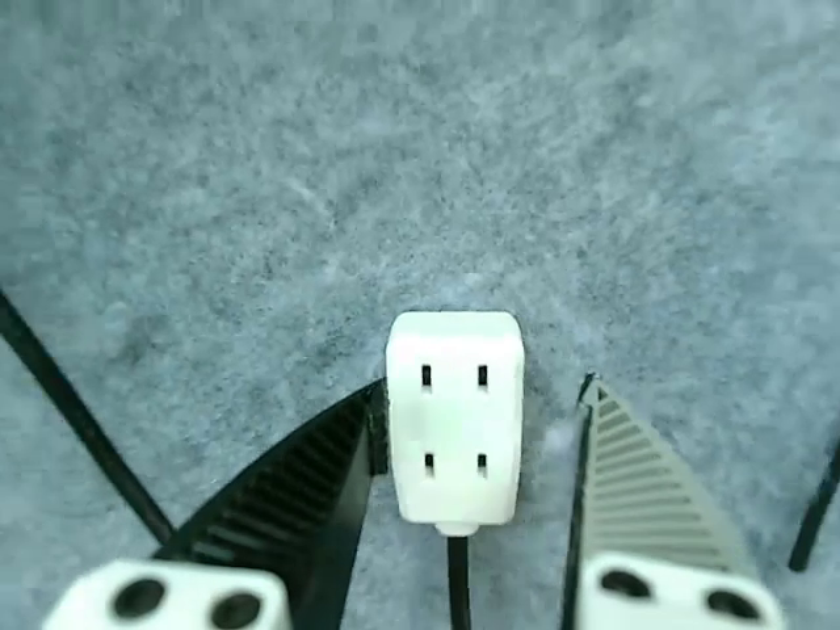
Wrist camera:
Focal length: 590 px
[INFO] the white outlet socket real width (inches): 1.2
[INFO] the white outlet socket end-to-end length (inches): 2.2
